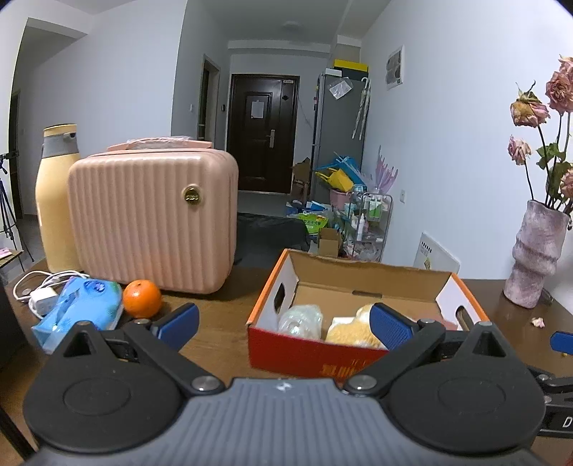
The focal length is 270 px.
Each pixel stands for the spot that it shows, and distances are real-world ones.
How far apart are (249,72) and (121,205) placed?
456.8cm

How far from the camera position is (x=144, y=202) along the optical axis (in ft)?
1.184

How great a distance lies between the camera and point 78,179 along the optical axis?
33.9cm

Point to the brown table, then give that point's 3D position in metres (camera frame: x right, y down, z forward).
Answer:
[222, 322], at (-0.093, 0.124, 0.381)

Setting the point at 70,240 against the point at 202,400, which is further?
the point at 70,240

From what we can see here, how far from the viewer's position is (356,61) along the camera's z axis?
288.5 cm

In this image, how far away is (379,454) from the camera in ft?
0.116

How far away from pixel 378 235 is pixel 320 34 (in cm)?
318.9

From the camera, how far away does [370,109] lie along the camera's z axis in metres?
2.488

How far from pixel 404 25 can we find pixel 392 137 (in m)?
0.996

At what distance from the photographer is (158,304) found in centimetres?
36.3

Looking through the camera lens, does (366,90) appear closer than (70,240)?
No

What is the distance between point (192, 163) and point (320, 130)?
2.649 m

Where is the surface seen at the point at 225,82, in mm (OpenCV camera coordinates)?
(-996, -2620, 3854)

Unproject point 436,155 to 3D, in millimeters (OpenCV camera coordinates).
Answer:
(848, -470, 1281)

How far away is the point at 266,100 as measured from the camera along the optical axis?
4169mm

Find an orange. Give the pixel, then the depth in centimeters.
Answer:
(142, 298), 34.3 centimeters

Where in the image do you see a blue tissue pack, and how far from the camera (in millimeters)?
(81, 310), 266 millimeters

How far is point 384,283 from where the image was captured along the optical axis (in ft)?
1.533

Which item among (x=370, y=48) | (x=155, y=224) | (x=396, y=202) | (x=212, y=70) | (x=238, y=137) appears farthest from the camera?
(x=238, y=137)
